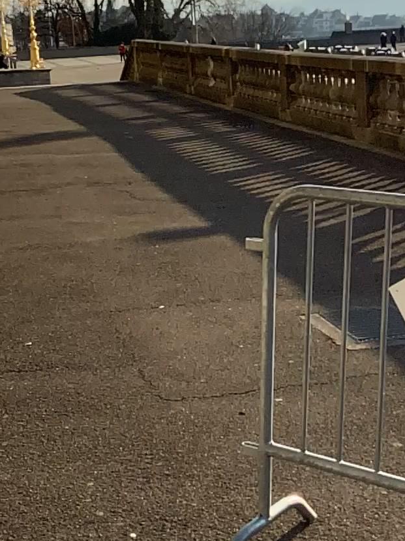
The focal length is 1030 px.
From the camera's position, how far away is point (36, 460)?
3.85 meters

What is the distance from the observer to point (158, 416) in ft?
13.9

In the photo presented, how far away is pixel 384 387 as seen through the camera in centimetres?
434

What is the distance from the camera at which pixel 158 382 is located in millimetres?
4601

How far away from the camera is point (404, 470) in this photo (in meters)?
3.69

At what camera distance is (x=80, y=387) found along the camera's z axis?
15.0 feet
